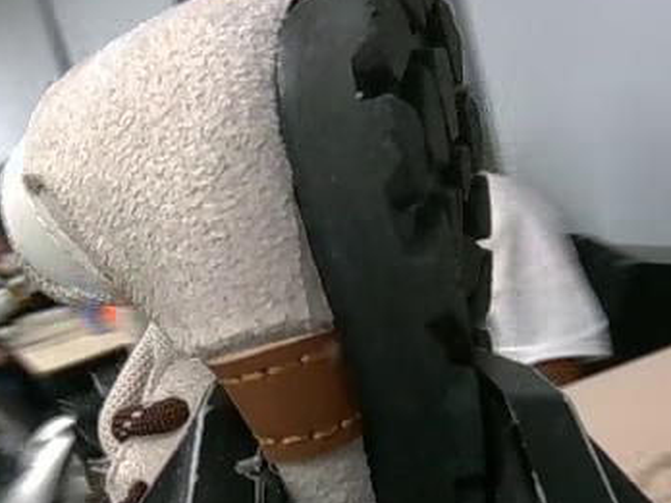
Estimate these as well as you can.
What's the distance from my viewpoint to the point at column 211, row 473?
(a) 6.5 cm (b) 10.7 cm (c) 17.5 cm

a

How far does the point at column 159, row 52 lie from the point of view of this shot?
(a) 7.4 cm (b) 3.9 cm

a

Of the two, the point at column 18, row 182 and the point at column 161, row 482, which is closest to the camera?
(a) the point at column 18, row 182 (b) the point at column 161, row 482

b

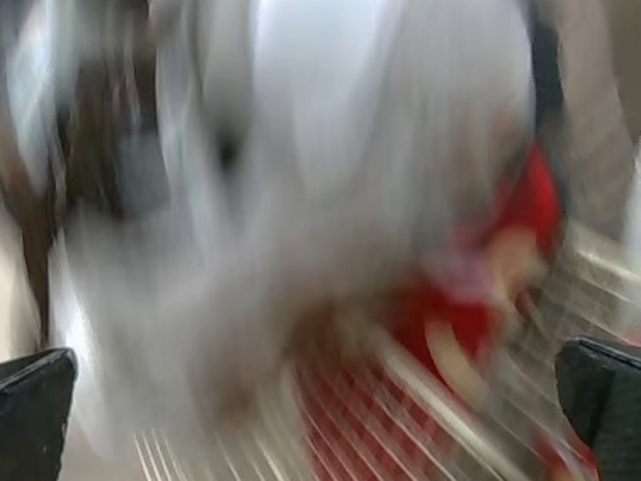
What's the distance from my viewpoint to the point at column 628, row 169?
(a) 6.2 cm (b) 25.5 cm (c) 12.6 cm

b

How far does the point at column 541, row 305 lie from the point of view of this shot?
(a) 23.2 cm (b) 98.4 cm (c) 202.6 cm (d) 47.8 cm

a

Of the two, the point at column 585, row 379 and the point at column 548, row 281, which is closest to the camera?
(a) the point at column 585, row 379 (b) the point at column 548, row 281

a

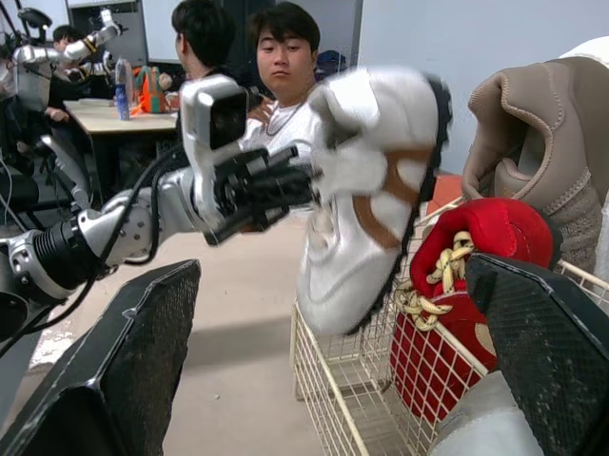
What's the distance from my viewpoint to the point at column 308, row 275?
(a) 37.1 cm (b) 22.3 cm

b

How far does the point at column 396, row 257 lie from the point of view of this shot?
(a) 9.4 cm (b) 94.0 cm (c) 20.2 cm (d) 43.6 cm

c

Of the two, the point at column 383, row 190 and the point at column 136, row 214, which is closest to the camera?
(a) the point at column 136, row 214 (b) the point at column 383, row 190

b

